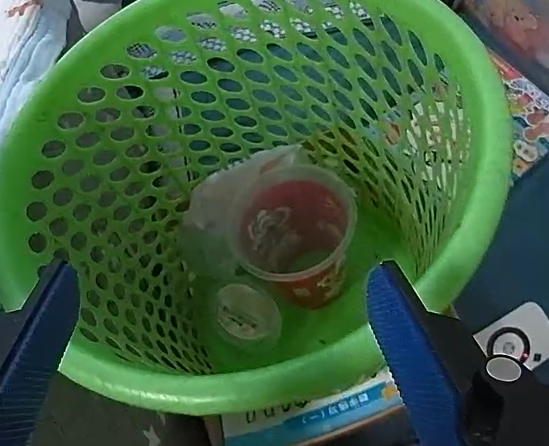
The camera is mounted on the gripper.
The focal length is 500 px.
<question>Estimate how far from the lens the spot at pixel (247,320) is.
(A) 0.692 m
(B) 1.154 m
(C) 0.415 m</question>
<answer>C</answer>
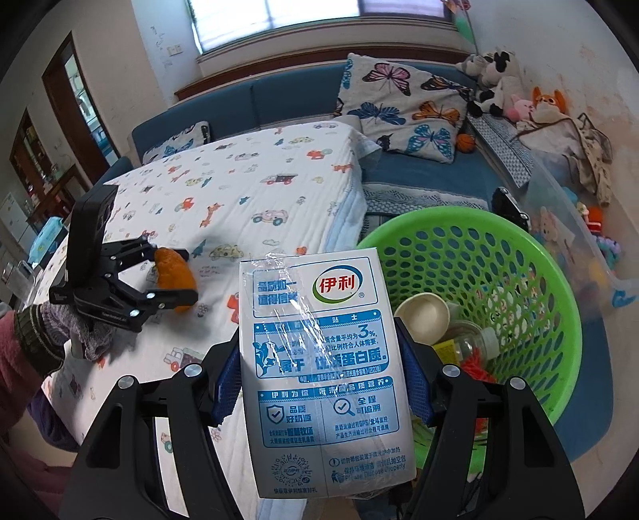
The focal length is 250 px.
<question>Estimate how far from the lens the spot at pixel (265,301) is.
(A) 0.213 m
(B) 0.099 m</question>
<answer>B</answer>
